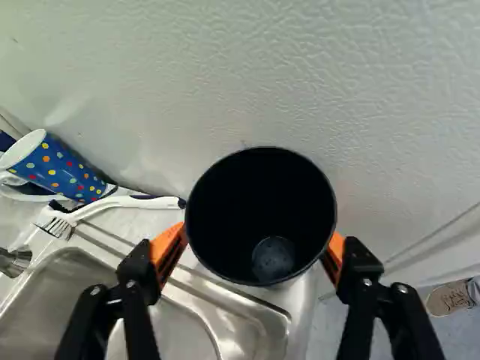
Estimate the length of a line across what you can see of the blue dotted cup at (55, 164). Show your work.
True size ≈ 8.2 cm
Opposite edges: (46, 188), (63, 145)
Apparent size = sqrt((63 - 46)^2 + (188 - 145)^2) = 46 px
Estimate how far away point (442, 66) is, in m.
0.063
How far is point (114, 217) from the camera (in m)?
0.341
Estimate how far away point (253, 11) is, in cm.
7.2
